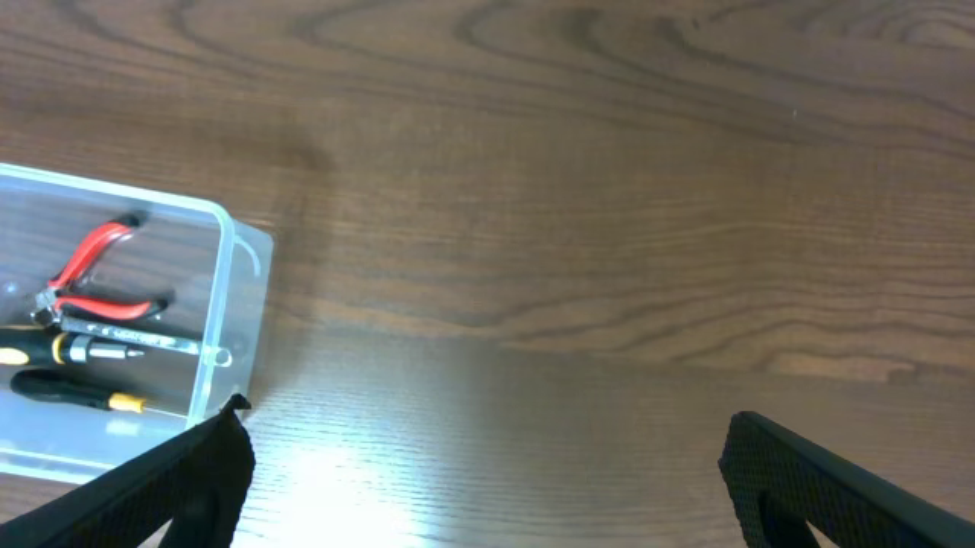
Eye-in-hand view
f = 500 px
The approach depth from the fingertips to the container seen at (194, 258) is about 0.30 m.
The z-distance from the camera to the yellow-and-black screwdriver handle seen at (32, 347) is 0.38 m.
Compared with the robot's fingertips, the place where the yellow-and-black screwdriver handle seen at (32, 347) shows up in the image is higher.
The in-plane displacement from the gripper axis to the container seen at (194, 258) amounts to 0.24 m left and 0.09 m down.
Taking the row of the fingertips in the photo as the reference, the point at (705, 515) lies below it.
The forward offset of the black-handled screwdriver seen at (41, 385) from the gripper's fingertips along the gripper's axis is 0.23 m.
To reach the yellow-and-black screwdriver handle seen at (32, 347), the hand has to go left.
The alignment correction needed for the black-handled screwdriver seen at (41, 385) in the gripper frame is 0.34 m left and 0.17 m down.
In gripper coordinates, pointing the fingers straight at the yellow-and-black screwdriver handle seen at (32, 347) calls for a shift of 0.35 m left and 0.14 m down.
